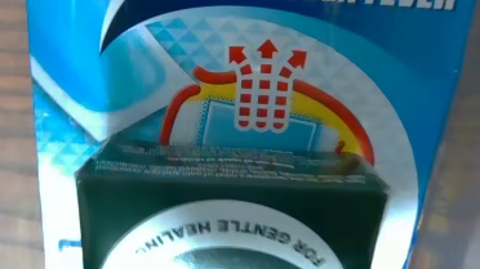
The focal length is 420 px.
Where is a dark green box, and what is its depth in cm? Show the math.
Location: (234, 238)
Edges: (84, 262), (372, 262)
Size in the image = 372 - 84 = 288 px
True size ≈ 5.9 cm
Depth = focal length × true size / size in the image = 420 × 5.9 / 288 = 8.6 cm
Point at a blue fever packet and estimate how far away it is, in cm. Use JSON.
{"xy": [260, 46], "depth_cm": 9.7}
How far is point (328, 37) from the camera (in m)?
0.096
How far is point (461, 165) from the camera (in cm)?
14.0
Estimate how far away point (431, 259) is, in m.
0.151
